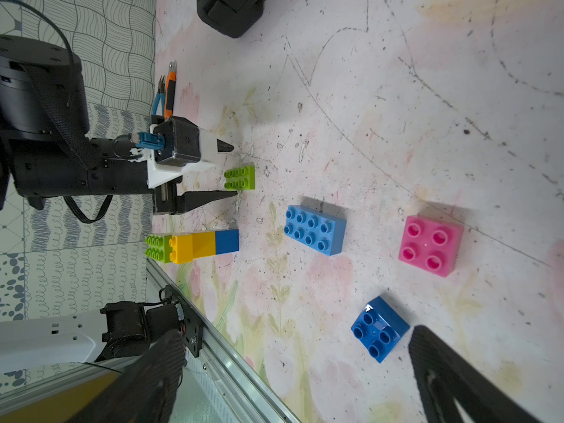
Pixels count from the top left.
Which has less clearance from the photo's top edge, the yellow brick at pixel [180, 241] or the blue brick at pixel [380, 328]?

the yellow brick

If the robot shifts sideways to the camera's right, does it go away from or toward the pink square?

toward

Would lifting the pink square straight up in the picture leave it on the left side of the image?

no

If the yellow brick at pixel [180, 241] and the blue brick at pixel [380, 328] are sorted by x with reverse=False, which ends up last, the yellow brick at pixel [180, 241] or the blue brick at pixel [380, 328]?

the blue brick

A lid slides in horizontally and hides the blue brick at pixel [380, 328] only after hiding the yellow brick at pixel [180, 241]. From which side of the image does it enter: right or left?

left

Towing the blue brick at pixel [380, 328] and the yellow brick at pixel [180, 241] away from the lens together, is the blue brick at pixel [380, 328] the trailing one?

yes

